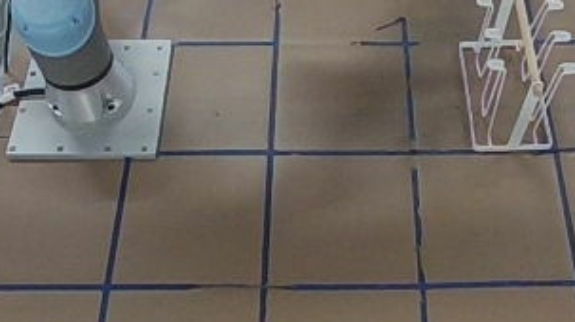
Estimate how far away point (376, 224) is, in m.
1.114
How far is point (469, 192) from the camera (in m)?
1.142
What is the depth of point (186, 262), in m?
1.084
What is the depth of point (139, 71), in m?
1.242
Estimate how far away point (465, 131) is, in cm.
119.4
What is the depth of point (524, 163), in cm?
116.4
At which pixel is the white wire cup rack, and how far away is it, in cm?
(505, 114), 120.2 cm
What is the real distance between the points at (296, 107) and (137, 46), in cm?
32.3
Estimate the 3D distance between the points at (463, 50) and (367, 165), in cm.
30.4
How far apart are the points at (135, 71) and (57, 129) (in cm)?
16.5
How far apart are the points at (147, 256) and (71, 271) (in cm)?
11.7
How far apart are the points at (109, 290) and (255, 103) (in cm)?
40.3
